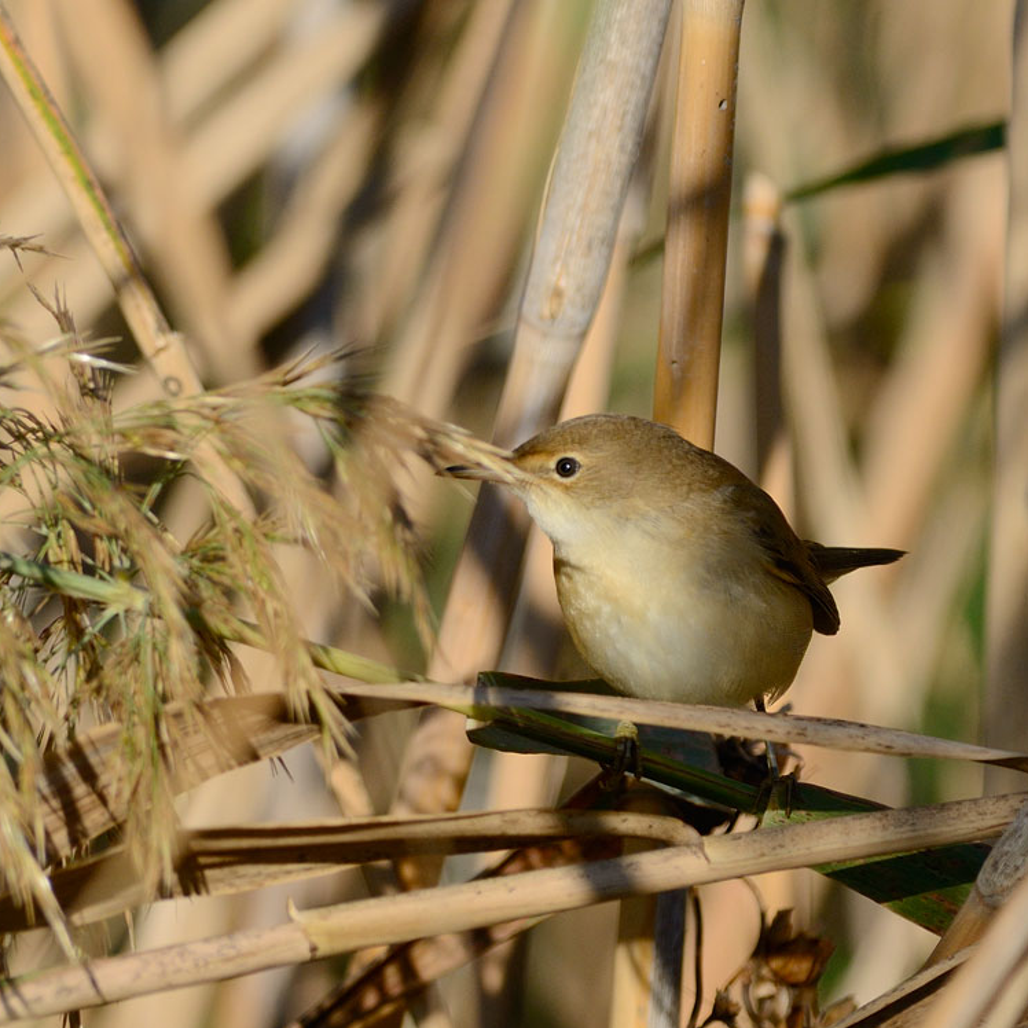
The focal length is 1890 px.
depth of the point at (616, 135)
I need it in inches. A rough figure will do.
Roughly 13 inches from the viewpoint.
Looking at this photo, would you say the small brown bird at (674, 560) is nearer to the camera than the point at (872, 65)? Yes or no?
Yes
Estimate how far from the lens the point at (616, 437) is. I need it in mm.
It's roughly 372 millimeters from the lens.
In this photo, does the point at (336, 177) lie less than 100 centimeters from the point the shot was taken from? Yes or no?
Yes
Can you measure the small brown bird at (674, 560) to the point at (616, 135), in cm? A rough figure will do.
My estimate is 10 centimeters.
